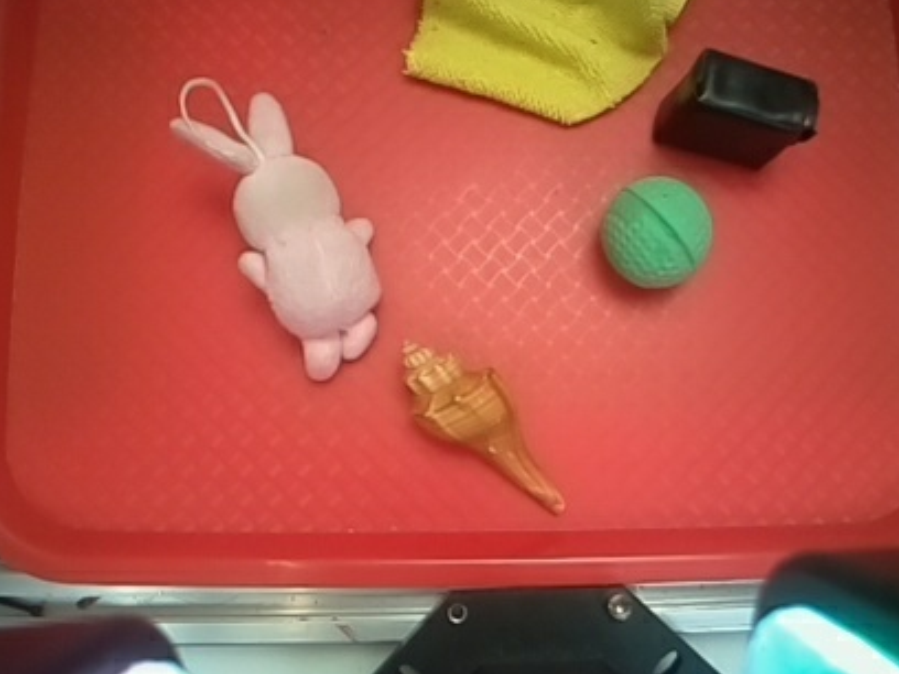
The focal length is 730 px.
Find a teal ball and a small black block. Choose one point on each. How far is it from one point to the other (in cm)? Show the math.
Teal ball: at (653, 232), depth ≈ 25.8 cm
Small black block: at (739, 109), depth ≈ 26.1 cm
Difference in the image plane ≈ 5.6 cm
Depth difference = 26.1 - 25.8 = 0.3 cm
Distance = √(difference in the image plane² + depth difference²) = √(5.6² + 0.3²) = 5.6 cm
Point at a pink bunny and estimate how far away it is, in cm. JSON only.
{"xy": [305, 252], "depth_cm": 25.3}
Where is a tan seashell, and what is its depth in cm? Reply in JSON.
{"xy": [472, 417], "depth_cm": 26.4}
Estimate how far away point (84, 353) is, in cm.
28.5
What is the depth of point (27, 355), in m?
0.284
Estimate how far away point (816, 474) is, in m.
0.286
